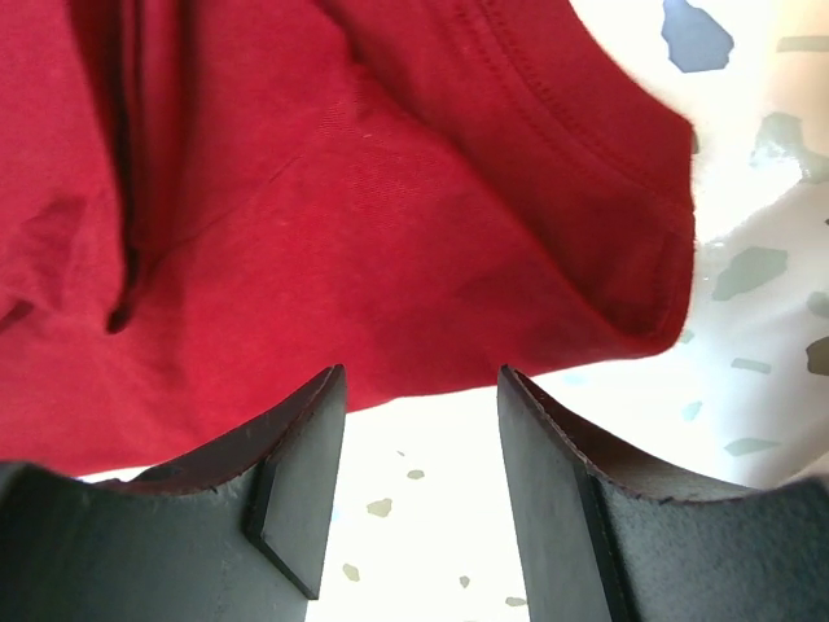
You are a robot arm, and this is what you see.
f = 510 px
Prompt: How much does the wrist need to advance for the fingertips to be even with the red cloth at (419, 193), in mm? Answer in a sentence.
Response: Measured along the approach axis, the fingertips are short of the red cloth by 45 mm.

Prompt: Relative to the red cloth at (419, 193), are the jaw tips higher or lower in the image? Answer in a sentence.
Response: In the image, the jaw tips appear lower than the red cloth at (419, 193).

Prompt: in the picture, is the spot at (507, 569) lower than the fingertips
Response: Yes.

